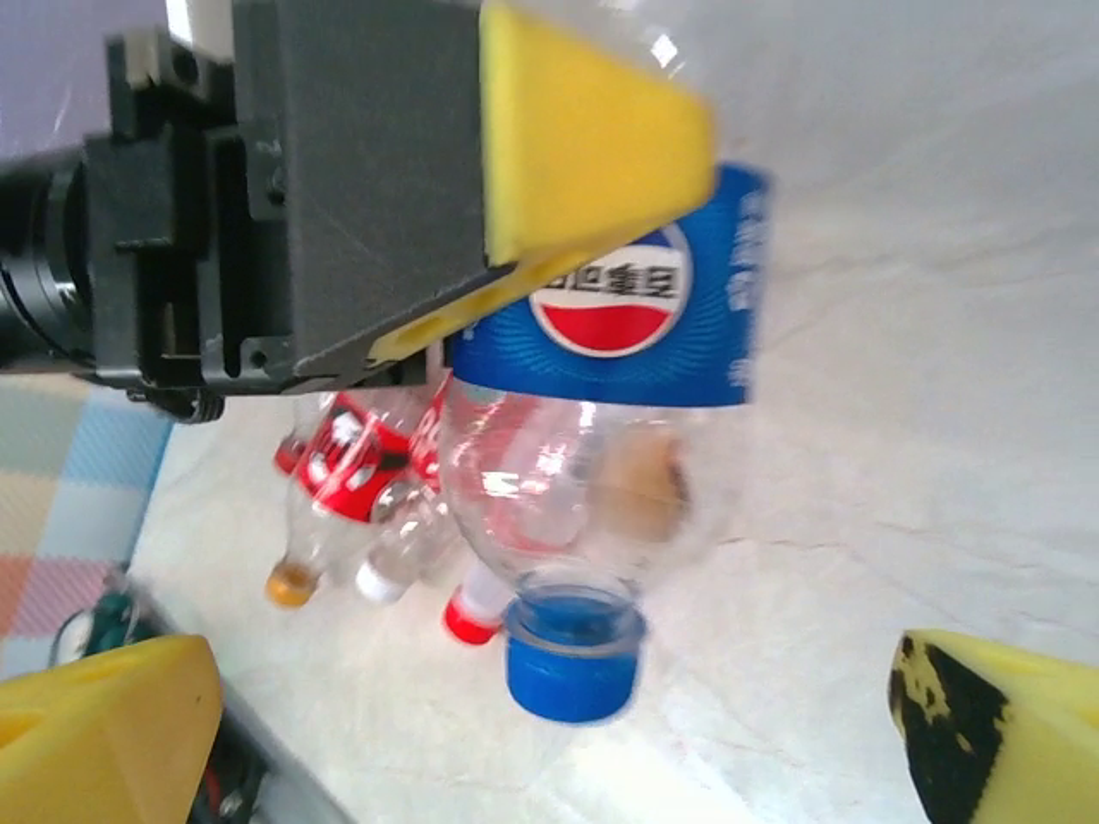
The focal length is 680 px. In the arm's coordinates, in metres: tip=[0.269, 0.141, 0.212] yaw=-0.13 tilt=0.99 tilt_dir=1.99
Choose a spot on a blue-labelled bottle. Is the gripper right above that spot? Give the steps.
Blue-labelled bottle: at (593, 450)
Spot straight below the gripper: (898, 652)
Error right in the image: about -0.006 m
Error up in the image: about 0.038 m
Image right, in the arm's axes = (cos(yaw), sin(yaw)) = (cos(-0.13), sin(-0.13)) = (0.992, -0.130)
Image up, in the arm's axes = (-sin(yaw), cos(yaw)) = (0.130, 0.992)
Move = error right * image right + error up * image up = -0.006 * (0.992, -0.130) + 0.038 * (0.130, 0.992) = (-0.001, 0.038) m
New position = tip + move = (0.269, 0.141) + (-0.001, 0.038) = (0.268, 0.179) m
Distance to move = sqrt((-0.001)^2 + 0.038^2) = 0.038 m
Lined up (within 0.02 m)? 0.038 >= 0.02, so no
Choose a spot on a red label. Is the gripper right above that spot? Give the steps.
Red label: at (356, 455)
Spot straight below the gripper: (898, 652)
Error right in the image: about -0.255 m
Error up in the image: about 0.109 m
Image right, in the arm's axes = (cos(yaw), sin(yaw)) = (cos(-0.13), sin(-0.13)) = (0.992, -0.130)
Image up, in the arm's axes = (-sin(yaw), cos(yaw)) = (0.130, 0.992)
Move = error right * image right + error up * image up = -0.255 * (0.992, -0.130) + 0.109 * (0.130, 0.992) = (-0.239, 0.141) m
New position = tip + move = (0.269, 0.141) + (-0.239, 0.141) = (0.030, 0.282) m
Distance to move = sqrt((-0.239)^2 + 0.141^2) = 0.277 m
Lined up (within 0.02 m)? 0.277 >= 0.02, so no
